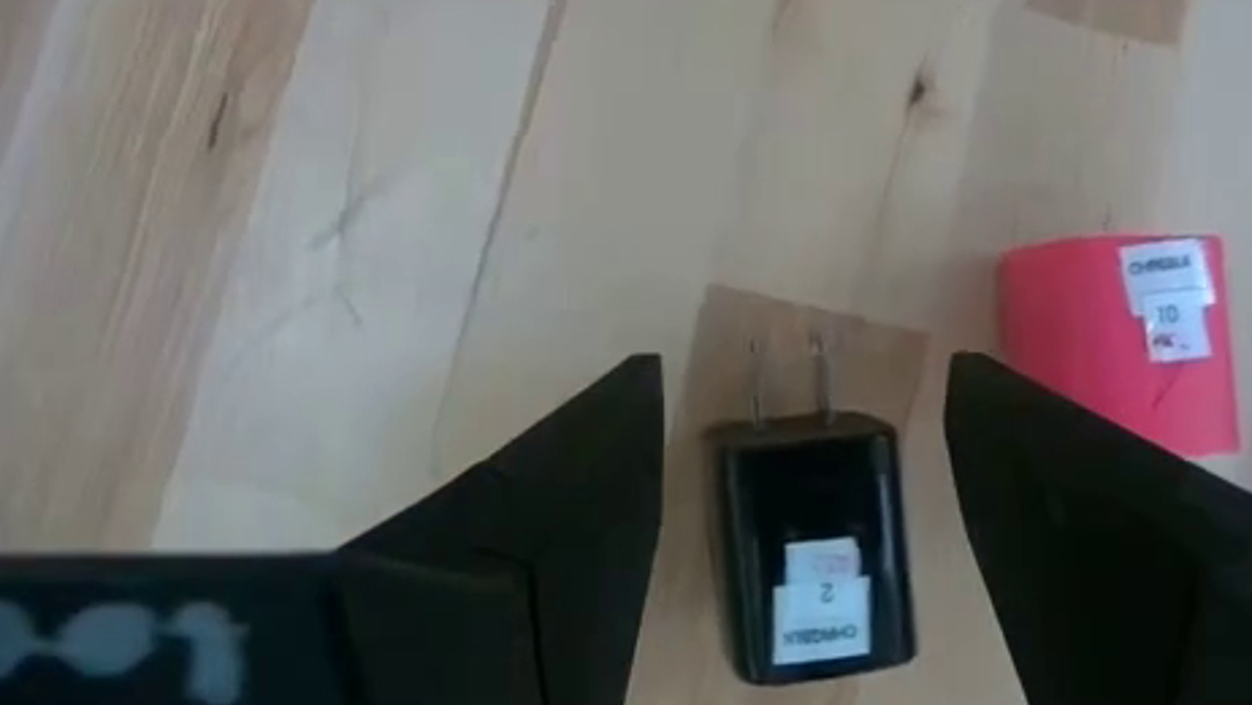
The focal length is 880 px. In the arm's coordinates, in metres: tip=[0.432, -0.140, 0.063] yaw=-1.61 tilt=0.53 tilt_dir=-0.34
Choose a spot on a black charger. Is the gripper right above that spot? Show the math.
Black charger: at (808, 546)
Spot straight below the gripper: (729, 389)
Offset right in the image ≈ 0.008 m
Offset up in the image ≈ -0.025 m
Image right, in the arm's axes = (cos(yaw), sin(yaw)) = (cos(-1.61), sin(-1.61)) = (-0.039, -0.999)
Image up, in the arm's axes = (-sin(yaw), cos(yaw)) = (0.999, -0.039)
Move = offset right × image right + offset up × image up = 0.008 × (-0.039, -0.999) + (-0.025) × (0.999, -0.039) = (-0.025, -0.007) m
Goal = tip + move = (0.432, -0.140) + (-0.025, -0.007) = (0.407, -0.147) m
Length of the move = √((-0.025)² + (-0.007)²) = 0.026 m
Lined up (within 0.02 m)? 0.026 ≥ 0.02, so no
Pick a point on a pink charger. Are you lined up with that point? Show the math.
Pink charger: at (1123, 334)
Spot straight below the gripper: (729, 389)
Offset right in the image ≈ 0.063 m
Offset up in the image ≈ 0.009 m
Image right, in the arm's axes = (cos(yaw), sin(yaw)) = (cos(-1.61), sin(-1.61)) = (-0.039, -0.999)
Image up, in the arm's axes = (-sin(yaw), cos(yaw)) = (0.999, -0.039)
Move = offset right × image right + offset up × image up = 0.063 × (-0.039, -0.999) + 0.009 × (0.999, -0.039) = (0.007, -0.063) m
Goal = tip + move = (0.432, -0.140) + (0.007, -0.063) = (0.439, -0.203) m
Length of the move = √(0.007² + (-0.063)²) = 0.063 m
Lined up (within 0.02 m)? 0.063 ≥ 0.02, so no
